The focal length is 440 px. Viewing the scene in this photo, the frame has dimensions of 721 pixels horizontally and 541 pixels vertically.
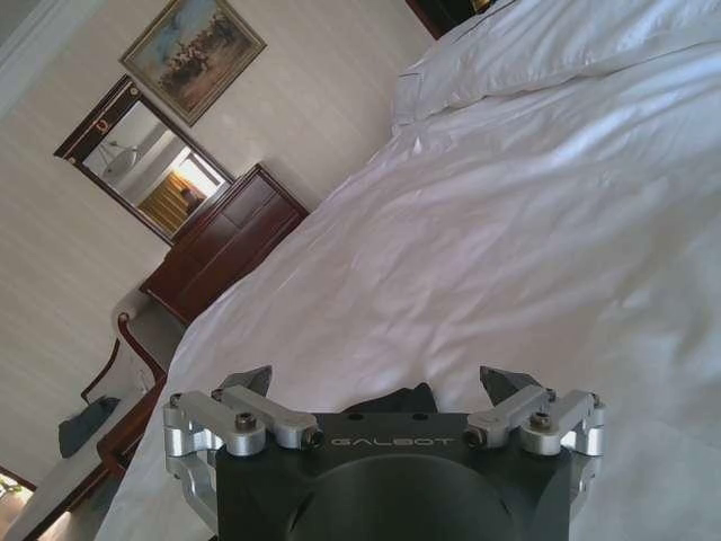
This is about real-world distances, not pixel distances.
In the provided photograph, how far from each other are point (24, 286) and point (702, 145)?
3960 millimetres

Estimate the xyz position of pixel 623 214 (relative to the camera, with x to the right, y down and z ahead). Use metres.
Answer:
(0.222, -0.050, 0.365)

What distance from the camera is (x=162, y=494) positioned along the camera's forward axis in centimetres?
64.3

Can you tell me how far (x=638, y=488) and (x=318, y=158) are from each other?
3.301m

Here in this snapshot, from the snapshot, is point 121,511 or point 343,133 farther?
point 343,133

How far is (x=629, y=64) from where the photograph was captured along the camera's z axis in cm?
52.0

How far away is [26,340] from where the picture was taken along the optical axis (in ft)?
10.921

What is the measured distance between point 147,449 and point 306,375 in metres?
0.562

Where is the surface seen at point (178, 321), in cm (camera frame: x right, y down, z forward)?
(-122.8, 32.6, 306.6)

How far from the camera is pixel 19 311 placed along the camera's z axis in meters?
3.269

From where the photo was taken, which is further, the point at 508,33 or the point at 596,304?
the point at 508,33

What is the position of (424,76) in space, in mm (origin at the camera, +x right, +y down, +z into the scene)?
(179, -519, 1151)

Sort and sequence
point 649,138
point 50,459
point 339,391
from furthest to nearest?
point 50,459 → point 339,391 → point 649,138

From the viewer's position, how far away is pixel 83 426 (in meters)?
3.239

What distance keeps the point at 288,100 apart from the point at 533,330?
3191 millimetres

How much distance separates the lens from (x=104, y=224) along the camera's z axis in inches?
126.22

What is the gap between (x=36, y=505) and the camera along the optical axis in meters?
3.039

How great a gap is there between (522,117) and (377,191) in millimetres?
376

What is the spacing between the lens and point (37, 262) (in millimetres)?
3200

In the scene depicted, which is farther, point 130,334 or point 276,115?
point 276,115

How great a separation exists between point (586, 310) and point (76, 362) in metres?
3.954

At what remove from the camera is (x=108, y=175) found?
3094 millimetres

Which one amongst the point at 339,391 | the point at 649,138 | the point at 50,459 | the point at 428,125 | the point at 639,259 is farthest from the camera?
the point at 50,459
